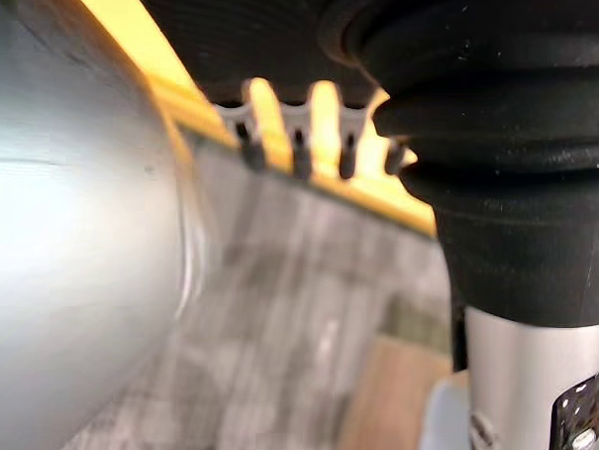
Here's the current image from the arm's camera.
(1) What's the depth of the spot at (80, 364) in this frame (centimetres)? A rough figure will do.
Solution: 8 centimetres
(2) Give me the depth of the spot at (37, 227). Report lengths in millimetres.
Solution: 70 millimetres
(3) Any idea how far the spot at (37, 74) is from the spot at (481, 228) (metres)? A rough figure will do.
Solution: 0.10 metres
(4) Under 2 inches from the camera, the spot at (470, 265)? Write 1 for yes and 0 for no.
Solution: 0
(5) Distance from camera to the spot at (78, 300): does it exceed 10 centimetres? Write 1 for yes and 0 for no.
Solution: 0
